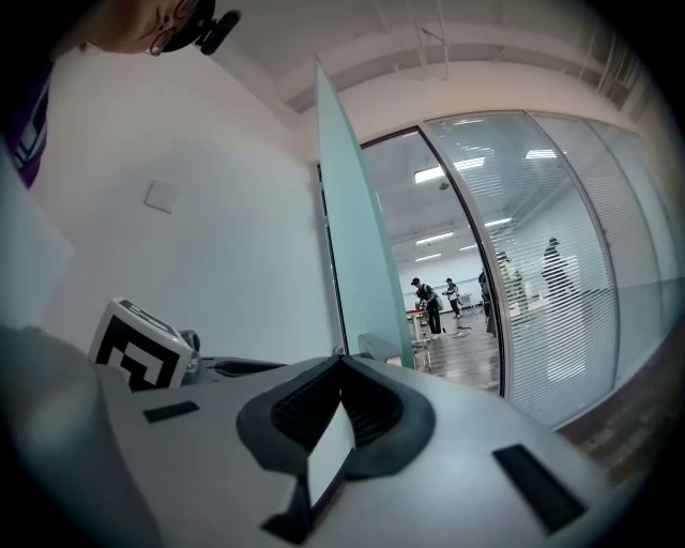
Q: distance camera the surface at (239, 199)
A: 57.3 centimetres.
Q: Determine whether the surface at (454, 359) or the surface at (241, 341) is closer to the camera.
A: The surface at (241, 341).
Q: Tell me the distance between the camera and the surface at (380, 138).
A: 104.0 centimetres.
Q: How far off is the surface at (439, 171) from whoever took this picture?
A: 199.6 centimetres.
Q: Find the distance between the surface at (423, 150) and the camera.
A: 205.0 centimetres.
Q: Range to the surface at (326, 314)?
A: 102.8 centimetres.
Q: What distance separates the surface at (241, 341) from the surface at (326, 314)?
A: 60.7 centimetres.
